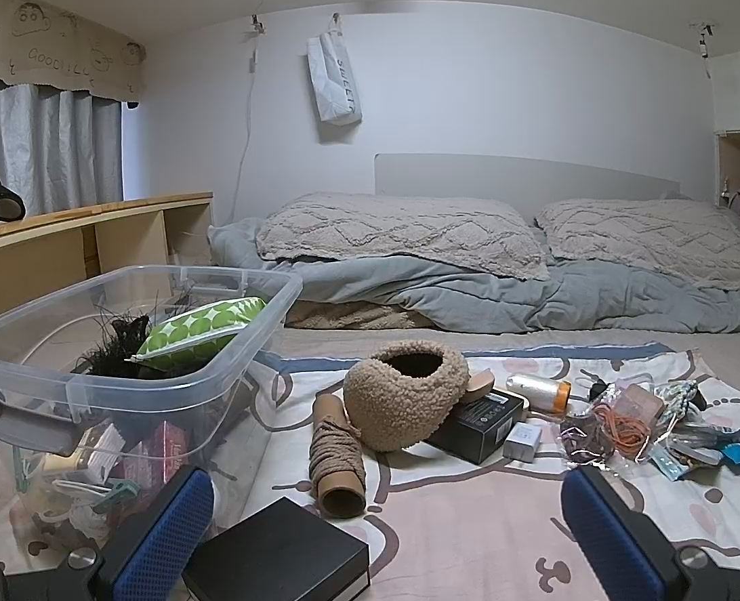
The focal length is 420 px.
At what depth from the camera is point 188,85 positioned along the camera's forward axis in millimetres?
1233

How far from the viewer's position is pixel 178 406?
20.0cm

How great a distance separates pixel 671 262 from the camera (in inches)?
34.67

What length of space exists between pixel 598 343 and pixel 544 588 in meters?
0.633

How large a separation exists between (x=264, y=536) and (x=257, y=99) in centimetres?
133.2

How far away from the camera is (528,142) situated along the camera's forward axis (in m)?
1.248

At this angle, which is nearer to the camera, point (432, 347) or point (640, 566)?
point (640, 566)

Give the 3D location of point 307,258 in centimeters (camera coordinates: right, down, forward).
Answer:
(-14.1, -9.6, 93.1)

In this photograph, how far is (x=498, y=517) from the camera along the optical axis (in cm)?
32.6

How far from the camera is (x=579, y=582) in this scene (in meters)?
0.236

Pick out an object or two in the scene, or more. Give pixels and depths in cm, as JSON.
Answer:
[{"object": "green-and-white pouch", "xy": [204, 326], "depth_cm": 39.2}, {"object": "fuzzy beige slipper", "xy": [408, 394], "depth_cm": 41.7}]

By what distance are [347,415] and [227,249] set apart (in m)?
0.548

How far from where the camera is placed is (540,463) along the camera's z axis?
1.326 ft

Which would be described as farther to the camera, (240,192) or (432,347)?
(240,192)

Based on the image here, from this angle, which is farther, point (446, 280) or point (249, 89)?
point (249, 89)

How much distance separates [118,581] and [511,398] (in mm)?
475

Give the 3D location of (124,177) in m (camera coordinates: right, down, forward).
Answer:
(-0.910, -0.482, 1.317)

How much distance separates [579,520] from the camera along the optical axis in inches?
3.43
